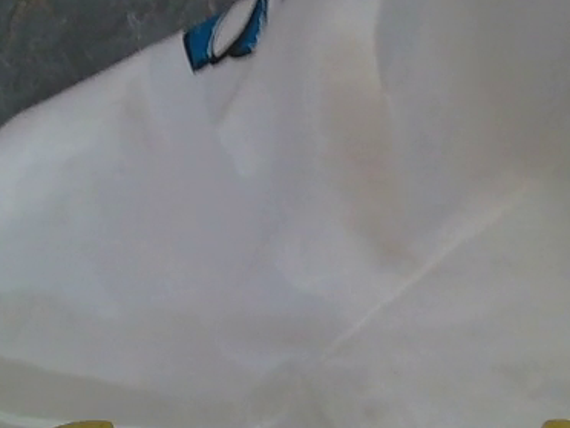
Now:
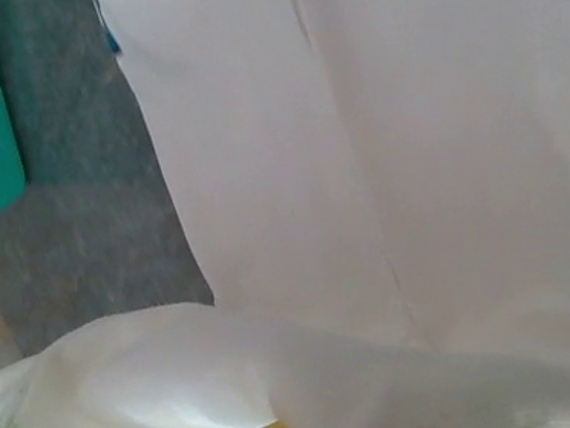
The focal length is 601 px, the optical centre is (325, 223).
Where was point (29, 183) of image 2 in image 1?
out of view
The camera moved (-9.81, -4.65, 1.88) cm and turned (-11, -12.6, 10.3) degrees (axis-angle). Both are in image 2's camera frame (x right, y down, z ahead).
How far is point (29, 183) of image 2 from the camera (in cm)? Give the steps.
Same point in image 1: out of view, so can't triangulate
Estimated depth ~ 43.9 cm
